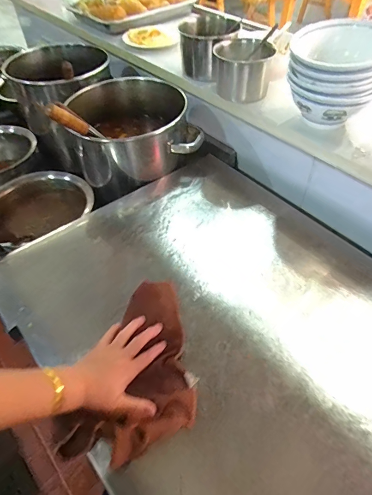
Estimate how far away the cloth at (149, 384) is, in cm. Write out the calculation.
Edges: (160, 282), (71, 458)
True size ≈ 30.5 cm
Size in pixels = sqrt((160 - 71)^2 + (458 - 282)^2) = 197 px
Focal length ≈ 350 px
Distance = focal length * true size / size in pixels = 350 * 30.5 / 197 = 54.2 cm
